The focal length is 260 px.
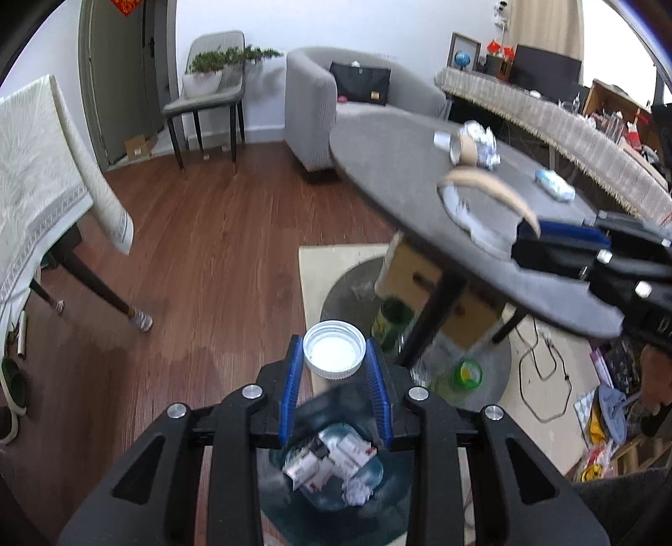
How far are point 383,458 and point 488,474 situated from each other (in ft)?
1.772

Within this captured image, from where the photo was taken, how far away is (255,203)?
1.039m

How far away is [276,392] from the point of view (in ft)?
0.262

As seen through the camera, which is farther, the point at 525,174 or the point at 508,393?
the point at 508,393

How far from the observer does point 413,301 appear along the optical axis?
1.049ft

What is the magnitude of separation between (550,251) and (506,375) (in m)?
0.557

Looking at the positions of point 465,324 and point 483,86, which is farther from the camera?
point 483,86

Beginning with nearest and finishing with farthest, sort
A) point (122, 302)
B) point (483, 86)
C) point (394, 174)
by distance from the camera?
point (394, 174)
point (122, 302)
point (483, 86)

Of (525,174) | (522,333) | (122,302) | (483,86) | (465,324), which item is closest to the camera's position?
(465,324)

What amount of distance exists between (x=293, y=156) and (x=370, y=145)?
1282mm

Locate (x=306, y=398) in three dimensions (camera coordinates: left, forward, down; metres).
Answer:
(0.065, 0.562, 0.284)

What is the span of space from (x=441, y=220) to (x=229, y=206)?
3.401ft

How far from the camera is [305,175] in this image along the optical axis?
1.219m

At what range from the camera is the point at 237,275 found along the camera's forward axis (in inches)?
30.68

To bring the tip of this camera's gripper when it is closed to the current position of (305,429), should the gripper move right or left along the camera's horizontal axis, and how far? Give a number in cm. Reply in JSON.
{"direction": "left", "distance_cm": 5.5}

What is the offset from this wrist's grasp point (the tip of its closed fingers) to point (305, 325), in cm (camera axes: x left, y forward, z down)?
(7.5, 55.9, 9.4)

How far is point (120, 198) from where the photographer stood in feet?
3.524

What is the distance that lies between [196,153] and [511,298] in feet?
6.075

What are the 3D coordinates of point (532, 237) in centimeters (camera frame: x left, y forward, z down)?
(-9.5, 9.5, -1.9)

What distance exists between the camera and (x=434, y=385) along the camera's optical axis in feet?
1.250

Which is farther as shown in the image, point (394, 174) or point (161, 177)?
point (161, 177)

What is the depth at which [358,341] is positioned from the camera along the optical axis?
12.9 centimetres

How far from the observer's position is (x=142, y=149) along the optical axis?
1403 millimetres

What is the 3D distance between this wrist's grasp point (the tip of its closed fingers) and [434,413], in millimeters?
72

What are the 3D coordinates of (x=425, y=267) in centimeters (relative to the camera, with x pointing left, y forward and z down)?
(-10.3, 27.7, -1.2)

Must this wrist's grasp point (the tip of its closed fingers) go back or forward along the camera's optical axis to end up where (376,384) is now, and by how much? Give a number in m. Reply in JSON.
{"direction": "back", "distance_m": 0.042}

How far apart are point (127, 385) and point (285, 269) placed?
2.014ft
